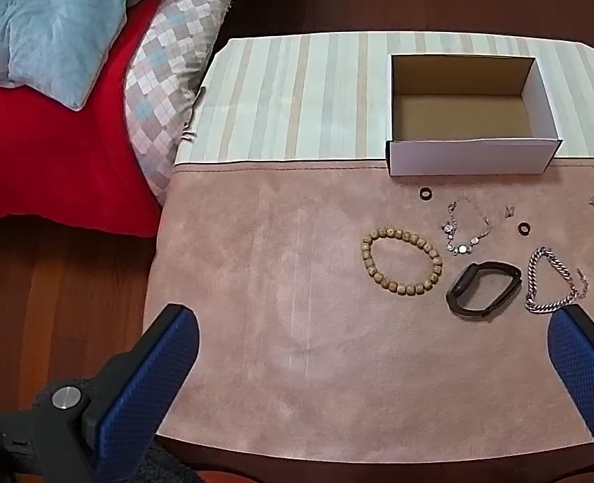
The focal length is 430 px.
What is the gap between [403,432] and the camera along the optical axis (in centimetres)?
36.3

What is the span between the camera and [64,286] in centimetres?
102.4

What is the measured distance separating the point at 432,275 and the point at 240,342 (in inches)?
8.07

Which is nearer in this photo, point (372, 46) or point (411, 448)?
point (411, 448)

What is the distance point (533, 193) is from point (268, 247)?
0.298 meters

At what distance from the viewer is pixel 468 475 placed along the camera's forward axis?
0.335 metres

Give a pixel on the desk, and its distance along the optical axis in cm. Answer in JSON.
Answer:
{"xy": [298, 336], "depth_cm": 41.8}

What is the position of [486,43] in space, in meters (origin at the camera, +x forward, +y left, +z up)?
(0.501, -0.258, 0.273)

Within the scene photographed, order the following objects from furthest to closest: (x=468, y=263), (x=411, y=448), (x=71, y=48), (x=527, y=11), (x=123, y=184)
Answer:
(x=527, y=11)
(x=123, y=184)
(x=71, y=48)
(x=468, y=263)
(x=411, y=448)

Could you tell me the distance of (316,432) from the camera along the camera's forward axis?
380 mm

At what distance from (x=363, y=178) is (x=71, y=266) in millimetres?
910

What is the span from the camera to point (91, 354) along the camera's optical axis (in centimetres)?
93.9

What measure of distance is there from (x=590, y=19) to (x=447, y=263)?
1.243 m

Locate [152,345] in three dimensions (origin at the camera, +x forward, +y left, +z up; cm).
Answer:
(9.7, 3.5, -2.5)

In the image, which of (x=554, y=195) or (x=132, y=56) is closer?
(x=554, y=195)

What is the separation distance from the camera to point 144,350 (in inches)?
3.72

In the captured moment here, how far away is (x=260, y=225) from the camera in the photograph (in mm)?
470

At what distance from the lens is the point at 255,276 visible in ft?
1.475
